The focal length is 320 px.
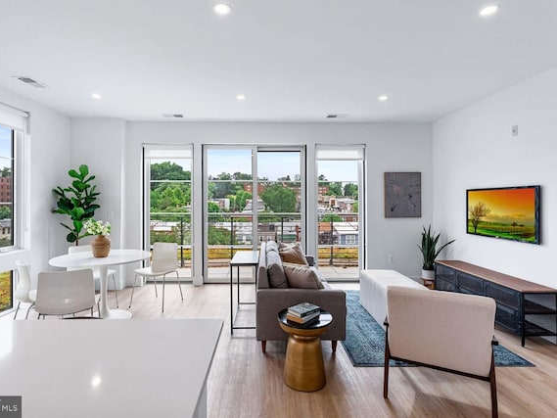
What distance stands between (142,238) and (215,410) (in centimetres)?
369

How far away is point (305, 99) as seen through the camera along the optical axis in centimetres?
411

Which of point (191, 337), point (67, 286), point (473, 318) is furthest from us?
point (67, 286)

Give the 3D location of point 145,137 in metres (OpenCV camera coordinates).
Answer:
(-2.16, -1.16, 5.13)

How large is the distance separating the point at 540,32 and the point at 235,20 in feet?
7.73

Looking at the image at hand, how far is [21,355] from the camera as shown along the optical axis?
0.97 m

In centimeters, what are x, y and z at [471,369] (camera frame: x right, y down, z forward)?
(120, 100, 205)

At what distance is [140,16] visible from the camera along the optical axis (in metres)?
2.24

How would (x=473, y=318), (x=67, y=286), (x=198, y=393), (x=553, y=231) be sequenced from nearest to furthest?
(x=198, y=393) < (x=473, y=318) < (x=67, y=286) < (x=553, y=231)

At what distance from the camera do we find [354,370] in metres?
2.63

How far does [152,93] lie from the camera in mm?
3828

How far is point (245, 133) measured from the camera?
206 inches

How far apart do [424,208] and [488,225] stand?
4.49 feet

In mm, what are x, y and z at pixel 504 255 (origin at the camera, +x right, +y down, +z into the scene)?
(2618, 533, 3828)

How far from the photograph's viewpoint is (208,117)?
4920 millimetres

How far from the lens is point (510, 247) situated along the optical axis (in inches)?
147

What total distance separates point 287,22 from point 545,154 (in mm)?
2869

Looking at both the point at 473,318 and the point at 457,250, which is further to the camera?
the point at 457,250

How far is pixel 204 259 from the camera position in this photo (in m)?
5.31

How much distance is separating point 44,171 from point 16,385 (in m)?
4.46

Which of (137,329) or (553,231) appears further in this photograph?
(553,231)

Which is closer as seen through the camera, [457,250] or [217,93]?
[217,93]

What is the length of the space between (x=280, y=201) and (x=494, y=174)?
297cm
